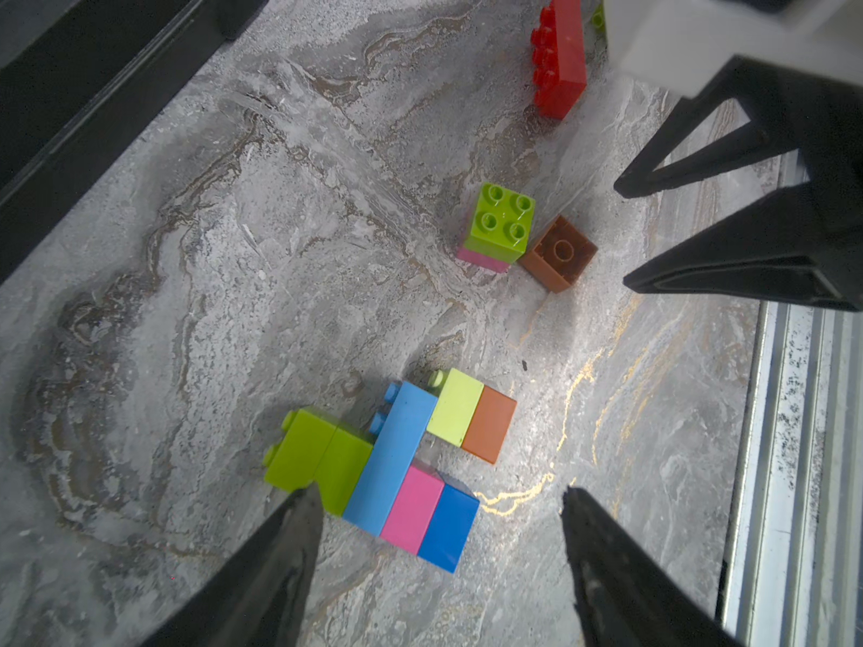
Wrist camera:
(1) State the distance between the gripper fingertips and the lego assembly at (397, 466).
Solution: about 0.079 m
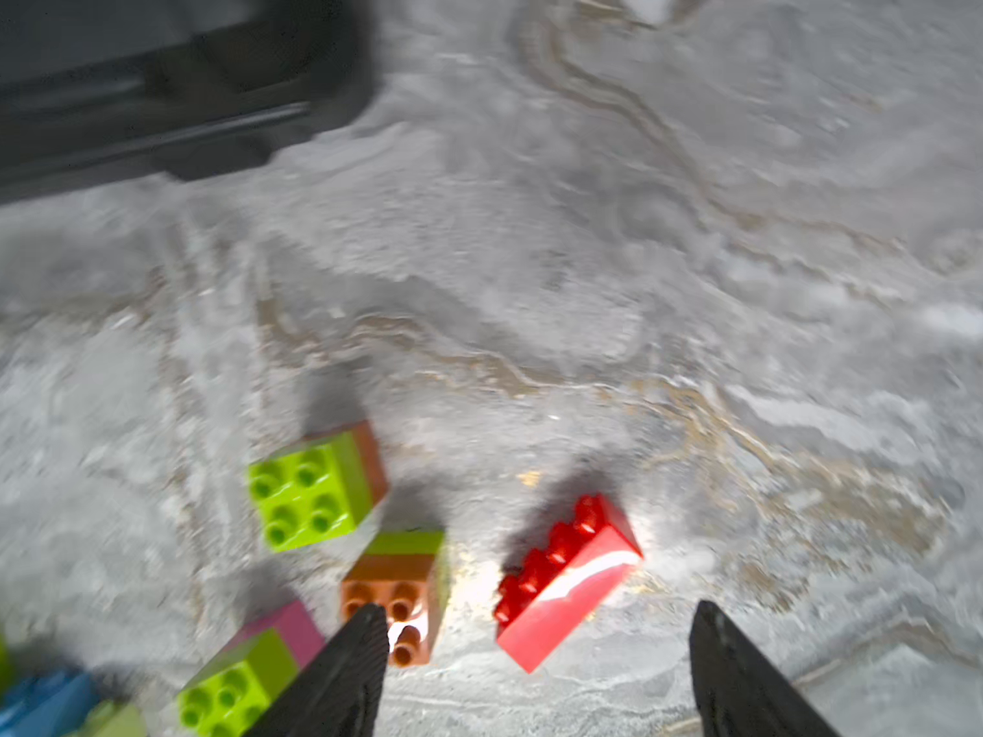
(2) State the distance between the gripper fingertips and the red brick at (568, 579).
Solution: about 0.074 m
